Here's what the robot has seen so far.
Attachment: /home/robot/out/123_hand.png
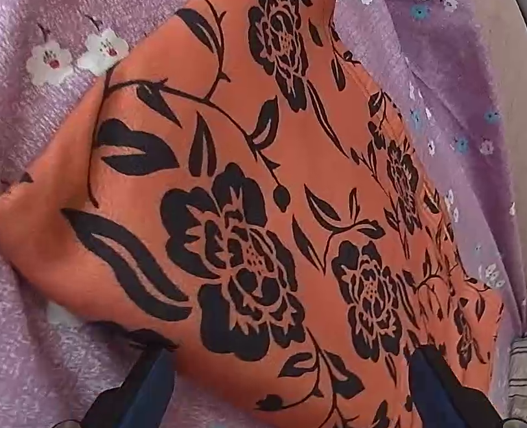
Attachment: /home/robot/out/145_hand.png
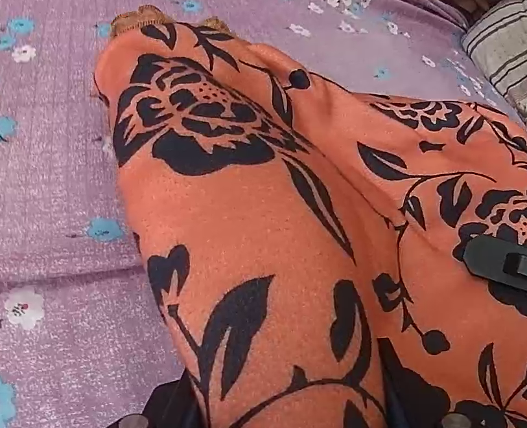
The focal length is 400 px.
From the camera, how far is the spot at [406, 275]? ~16.1 cm
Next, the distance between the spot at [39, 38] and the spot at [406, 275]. ~28.3 cm
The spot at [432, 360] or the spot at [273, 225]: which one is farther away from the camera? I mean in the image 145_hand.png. the spot at [432, 360]
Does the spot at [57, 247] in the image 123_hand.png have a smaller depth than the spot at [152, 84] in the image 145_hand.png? yes
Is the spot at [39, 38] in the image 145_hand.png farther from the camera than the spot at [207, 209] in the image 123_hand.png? yes
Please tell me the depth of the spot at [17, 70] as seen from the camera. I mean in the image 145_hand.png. ~21.3 cm
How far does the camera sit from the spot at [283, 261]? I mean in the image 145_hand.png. ~9.6 cm
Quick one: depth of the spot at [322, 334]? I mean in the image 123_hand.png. ~16.4 cm
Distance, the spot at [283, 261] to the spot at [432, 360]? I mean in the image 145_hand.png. ~8.6 cm
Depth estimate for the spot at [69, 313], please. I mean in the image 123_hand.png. ~10.8 cm
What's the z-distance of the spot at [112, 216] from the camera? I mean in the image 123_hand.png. ~10.6 cm
